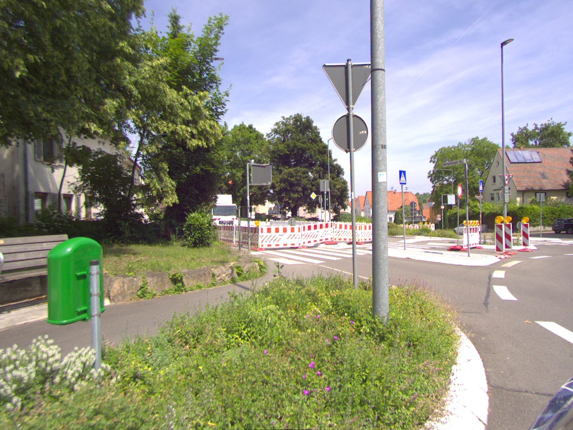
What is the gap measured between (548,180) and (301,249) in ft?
166

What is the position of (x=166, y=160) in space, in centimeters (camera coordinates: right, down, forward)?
(-399, -174, 1183)

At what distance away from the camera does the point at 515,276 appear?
8674mm

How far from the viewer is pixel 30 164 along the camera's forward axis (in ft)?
52.4

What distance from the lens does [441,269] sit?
391 inches

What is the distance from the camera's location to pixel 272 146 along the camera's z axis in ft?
139

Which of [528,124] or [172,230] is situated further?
[528,124]

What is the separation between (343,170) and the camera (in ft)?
141

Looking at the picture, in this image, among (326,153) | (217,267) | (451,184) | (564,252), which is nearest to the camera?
(217,267)

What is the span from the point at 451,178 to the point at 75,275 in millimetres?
72534

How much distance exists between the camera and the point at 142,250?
9620 millimetres

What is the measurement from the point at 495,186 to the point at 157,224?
58.2 meters

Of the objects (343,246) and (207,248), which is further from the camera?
(343,246)

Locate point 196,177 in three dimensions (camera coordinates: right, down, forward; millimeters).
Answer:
(-3197, -1276, 12568)

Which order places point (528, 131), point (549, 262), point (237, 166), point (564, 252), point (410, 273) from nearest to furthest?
point (410, 273) < point (549, 262) < point (564, 252) < point (237, 166) < point (528, 131)

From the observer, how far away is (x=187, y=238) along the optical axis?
1112cm

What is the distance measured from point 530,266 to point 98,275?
11.5 meters

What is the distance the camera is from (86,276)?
615 centimetres

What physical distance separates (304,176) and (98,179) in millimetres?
30534

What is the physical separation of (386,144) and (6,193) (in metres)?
17.3

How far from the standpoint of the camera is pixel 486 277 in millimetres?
8664

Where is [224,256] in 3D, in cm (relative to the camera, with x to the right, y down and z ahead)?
(-166, 106, 953)

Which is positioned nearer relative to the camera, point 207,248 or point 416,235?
point 207,248
